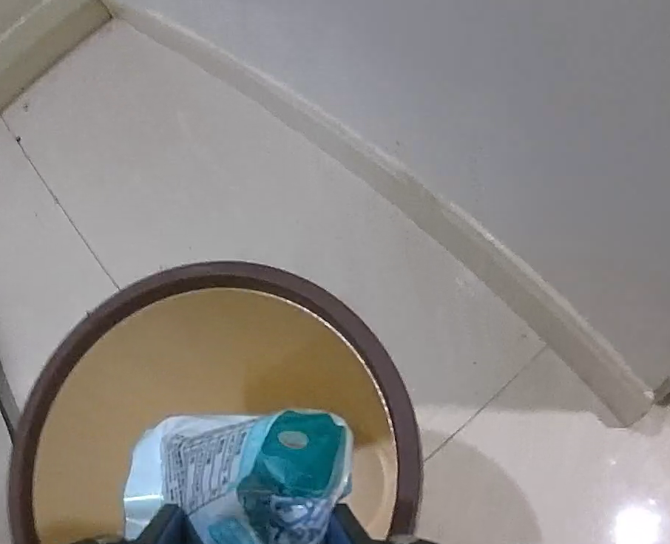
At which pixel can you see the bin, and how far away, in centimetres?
(219, 276), 32 cm
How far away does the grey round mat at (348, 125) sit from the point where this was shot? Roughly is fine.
I can't spot any grey round mat.
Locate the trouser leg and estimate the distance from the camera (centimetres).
No trouser leg in view, so I can't say.
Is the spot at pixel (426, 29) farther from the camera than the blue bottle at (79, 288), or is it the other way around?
I can't see the blue bottle here.
